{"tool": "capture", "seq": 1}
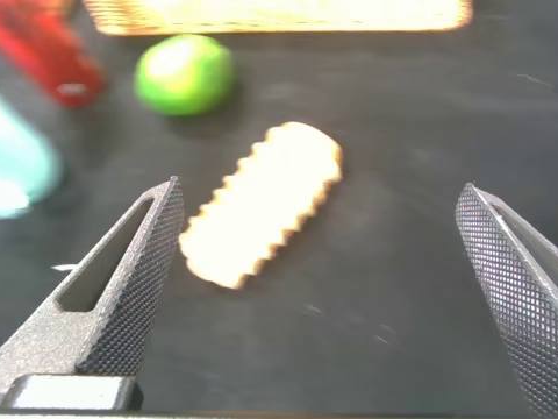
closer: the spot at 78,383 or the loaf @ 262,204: The spot at 78,383.
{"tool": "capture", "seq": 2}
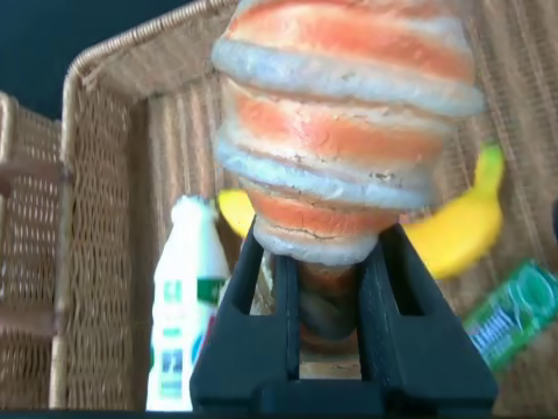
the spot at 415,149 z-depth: 72mm.
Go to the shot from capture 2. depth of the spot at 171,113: 342mm.
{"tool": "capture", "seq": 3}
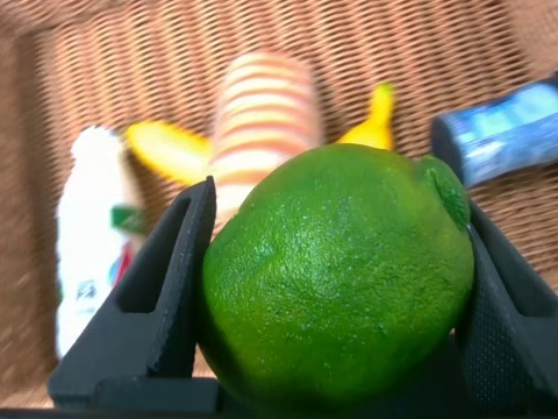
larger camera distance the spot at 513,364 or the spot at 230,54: The spot at 230,54.
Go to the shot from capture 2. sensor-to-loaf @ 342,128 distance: 69mm.
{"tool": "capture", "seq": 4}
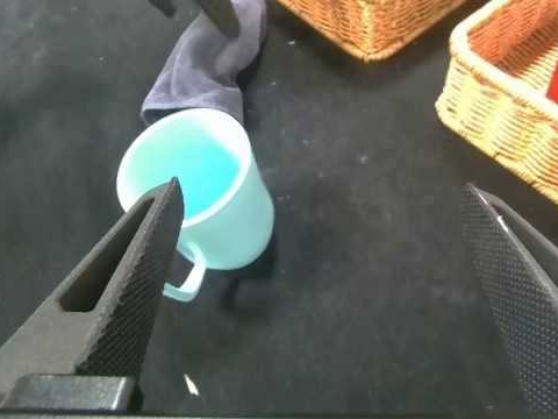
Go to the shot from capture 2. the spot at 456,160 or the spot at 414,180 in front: The spot at 414,180.
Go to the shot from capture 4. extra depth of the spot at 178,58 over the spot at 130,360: 245mm.
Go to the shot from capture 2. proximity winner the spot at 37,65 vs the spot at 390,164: The spot at 390,164.
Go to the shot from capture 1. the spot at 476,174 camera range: 293mm.
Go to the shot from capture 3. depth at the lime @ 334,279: 80mm.
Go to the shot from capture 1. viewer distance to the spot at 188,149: 355mm.
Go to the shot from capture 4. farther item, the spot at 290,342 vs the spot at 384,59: The spot at 384,59.
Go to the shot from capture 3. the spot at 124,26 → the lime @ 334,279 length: 317mm.
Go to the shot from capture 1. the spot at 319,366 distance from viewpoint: 260mm.
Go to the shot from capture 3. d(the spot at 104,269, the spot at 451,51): 276mm.
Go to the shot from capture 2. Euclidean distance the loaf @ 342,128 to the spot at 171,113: 302mm.
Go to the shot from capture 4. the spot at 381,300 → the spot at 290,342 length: 67mm.
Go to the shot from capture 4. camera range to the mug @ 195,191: 275mm.
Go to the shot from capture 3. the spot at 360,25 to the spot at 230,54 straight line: 102mm.
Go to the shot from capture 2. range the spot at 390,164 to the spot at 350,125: 12mm.
